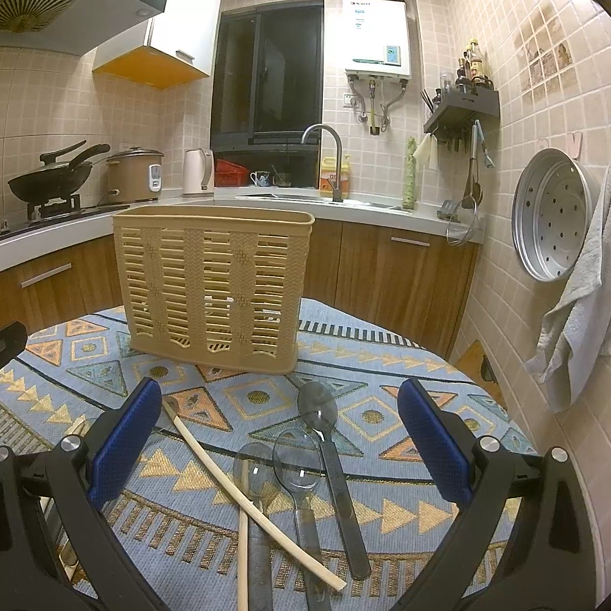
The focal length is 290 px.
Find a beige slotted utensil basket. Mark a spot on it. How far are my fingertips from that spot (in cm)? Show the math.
Where the fingertips would meet: at (283, 384), depth ~ 12.9 cm
Beige slotted utensil basket: at (214, 284), depth ~ 24.9 cm
Forward = object depth - fingertip depth = 24.9 - 12.9 = 12.0 cm
Right of the fingertips ~ -5.9 cm
Down from the fingertips ~ -5.3 cm
Straight-line distance = sqrt(forward**2 + right**2 + down**2) = sqrt(12.0**2 + (-5.9)**2 + (-5.3)**2) = 14.4 cm
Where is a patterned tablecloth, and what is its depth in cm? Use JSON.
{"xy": [378, 365], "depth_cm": 30.7}
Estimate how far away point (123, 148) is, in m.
1.19
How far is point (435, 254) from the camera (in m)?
0.94
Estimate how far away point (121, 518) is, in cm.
12.6
